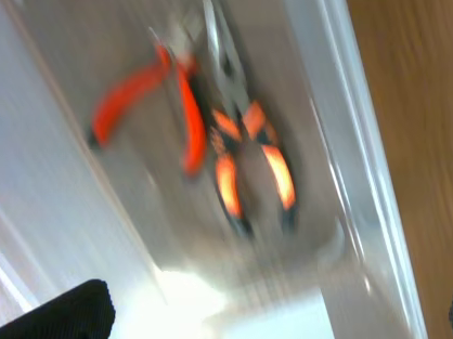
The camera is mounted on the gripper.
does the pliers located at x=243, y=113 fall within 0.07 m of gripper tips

No.

